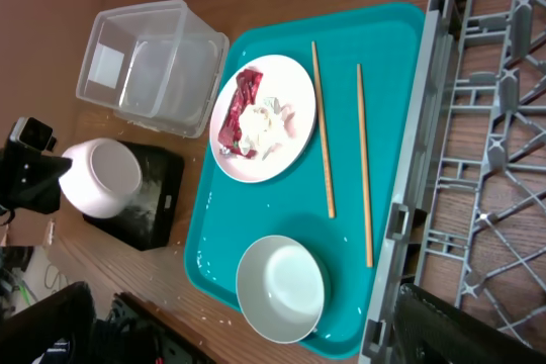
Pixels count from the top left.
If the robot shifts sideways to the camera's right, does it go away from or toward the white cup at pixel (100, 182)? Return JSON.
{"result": "away from"}
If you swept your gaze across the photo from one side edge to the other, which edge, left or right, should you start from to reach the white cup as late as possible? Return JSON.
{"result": "right"}
